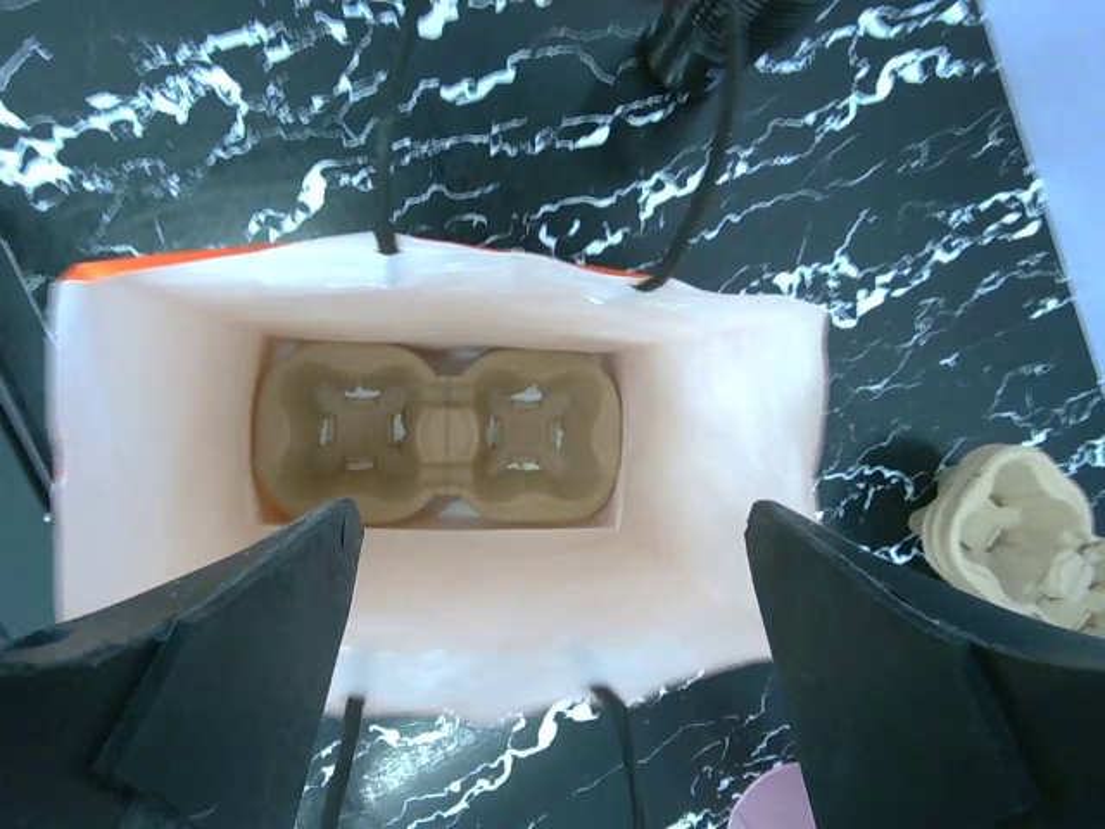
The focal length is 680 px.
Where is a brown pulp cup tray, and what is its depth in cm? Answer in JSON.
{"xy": [515, 436], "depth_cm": 45.5}
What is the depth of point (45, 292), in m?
0.397
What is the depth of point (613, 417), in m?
0.429
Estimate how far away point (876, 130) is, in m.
0.508
